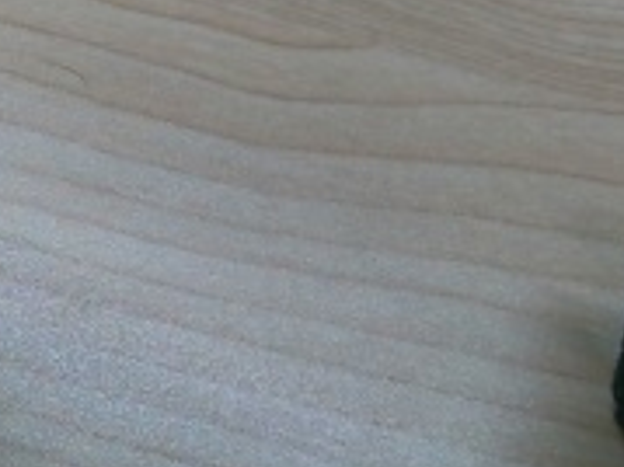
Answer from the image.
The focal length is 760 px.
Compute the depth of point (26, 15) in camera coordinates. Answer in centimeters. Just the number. 11.4
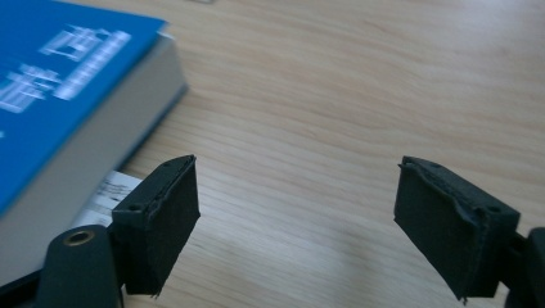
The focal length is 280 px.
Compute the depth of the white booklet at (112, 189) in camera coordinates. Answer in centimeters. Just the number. 13.3
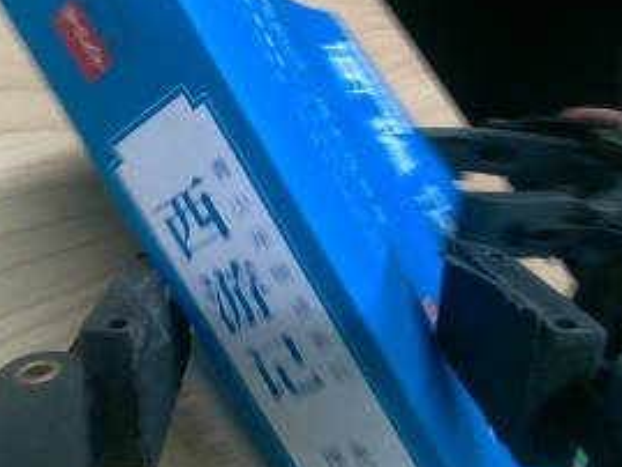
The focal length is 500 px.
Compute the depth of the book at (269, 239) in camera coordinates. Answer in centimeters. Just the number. 9.0
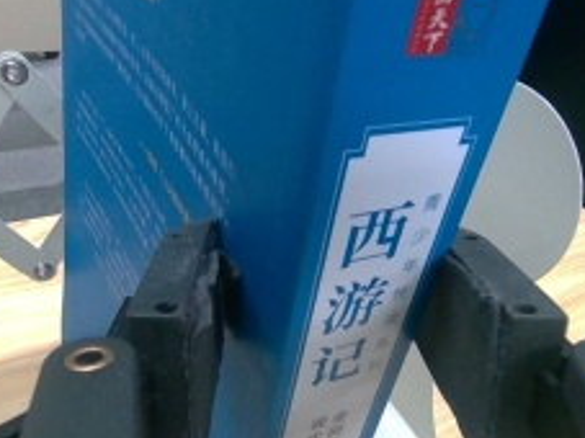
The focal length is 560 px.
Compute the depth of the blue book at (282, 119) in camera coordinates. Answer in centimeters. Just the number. 7.0
